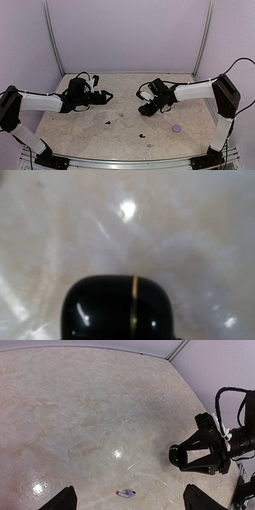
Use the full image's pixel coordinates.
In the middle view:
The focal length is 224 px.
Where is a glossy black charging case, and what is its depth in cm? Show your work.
Pixel: (116, 307)
Edges: (62, 307), (170, 307)
Span in pixels = 170 - 62 = 108 px
Physical span ~ 4.4 cm
Distance = focal length * physical span / span in pixels = 224 * 4.4 / 108 = 9.1 cm
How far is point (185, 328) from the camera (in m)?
0.119
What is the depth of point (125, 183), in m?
0.126
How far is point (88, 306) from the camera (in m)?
0.085
